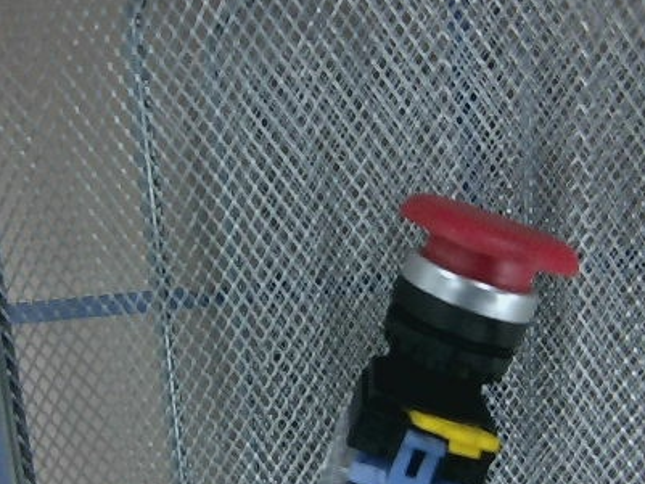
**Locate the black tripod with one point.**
can't see any black tripod

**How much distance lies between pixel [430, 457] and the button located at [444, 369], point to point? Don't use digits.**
two centimetres

